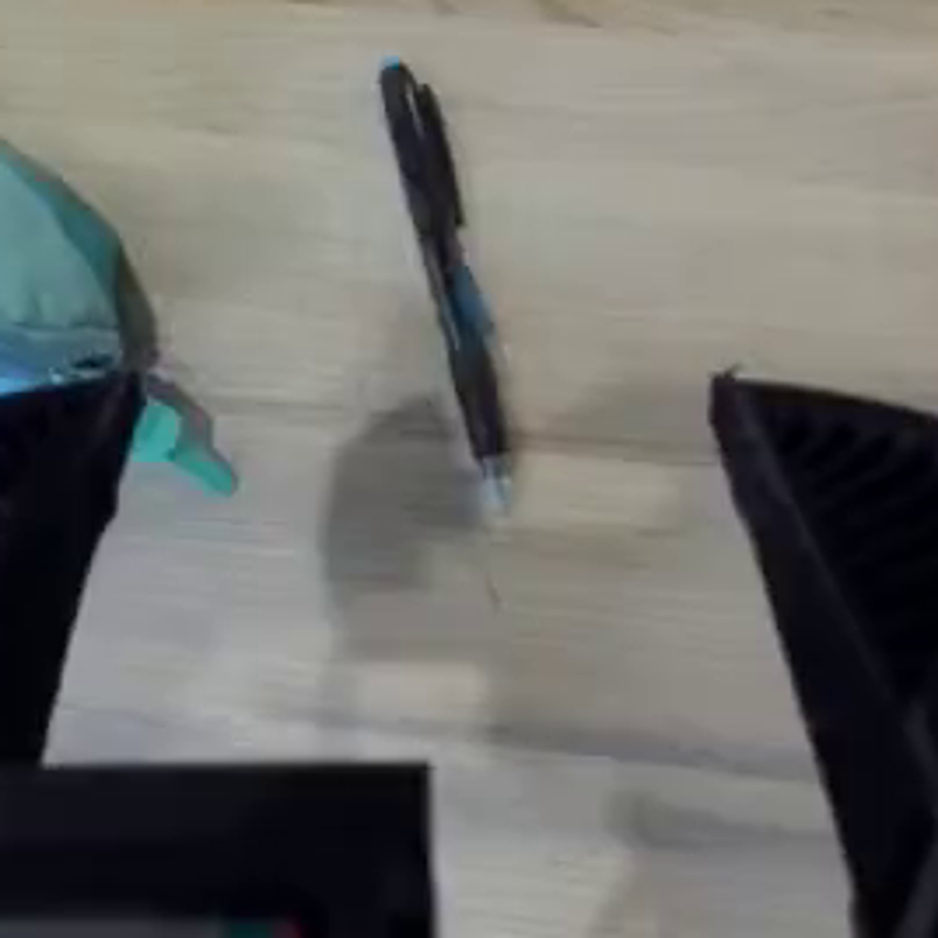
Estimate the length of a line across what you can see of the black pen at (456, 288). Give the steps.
Physical size ≈ 14.3 cm
Endpoints: (400, 64), (510, 502)
Size in pixels = sqrt((510 - 400)^2 + (502 - 64)^2) = 452 px
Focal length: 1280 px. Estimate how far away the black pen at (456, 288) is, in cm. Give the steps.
Distance = focal length * physical size / size in pixels = 1280 * 14.3 / 452 = 40.5 cm
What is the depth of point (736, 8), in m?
0.412
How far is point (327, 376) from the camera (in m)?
0.406
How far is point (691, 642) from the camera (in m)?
0.387
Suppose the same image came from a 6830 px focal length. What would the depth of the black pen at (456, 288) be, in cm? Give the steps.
Distance = focal length * physical size / size in pixels = 6830 * 14.3 / 452 = 216.1 cm
